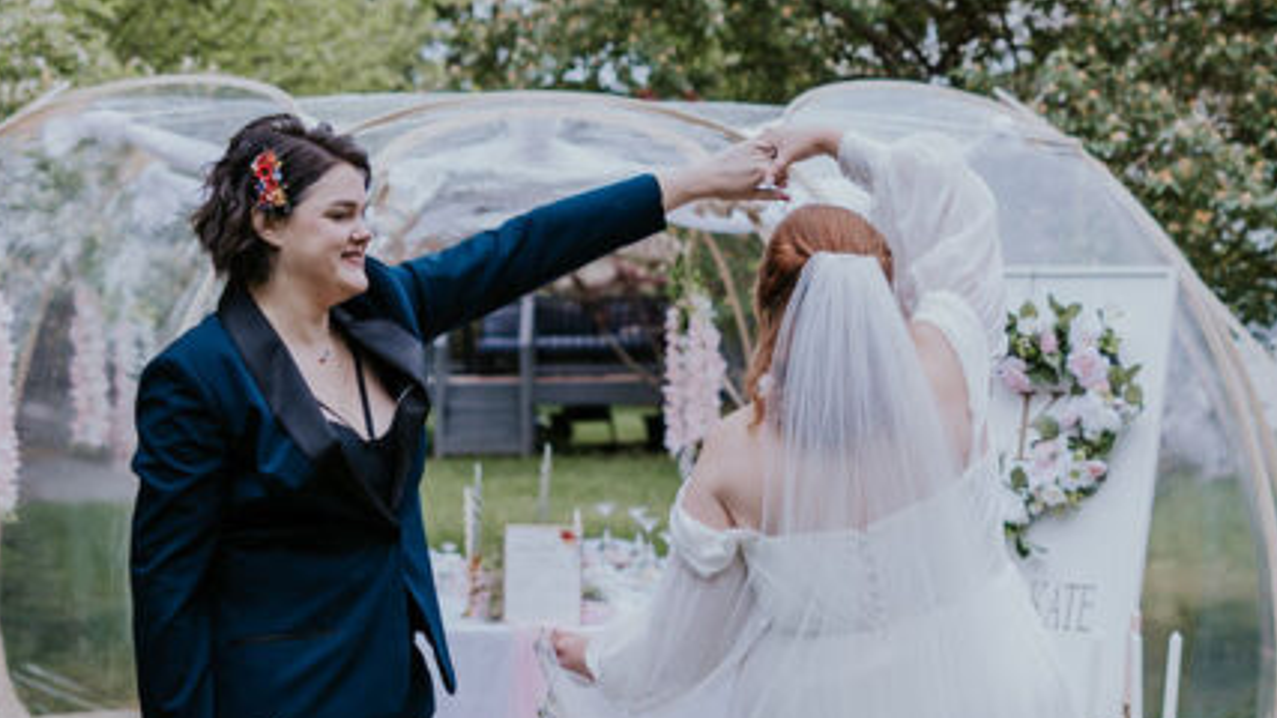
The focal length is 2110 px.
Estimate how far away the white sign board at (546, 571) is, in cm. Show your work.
Edges: (544, 524), (544, 631)
Physical span ~ 33.2 cm
Span in the image = 631 - 524 = 107 px
Distance = focal length * physical span / span in the image = 2110 * 33.2 / 107 = 654.7 cm
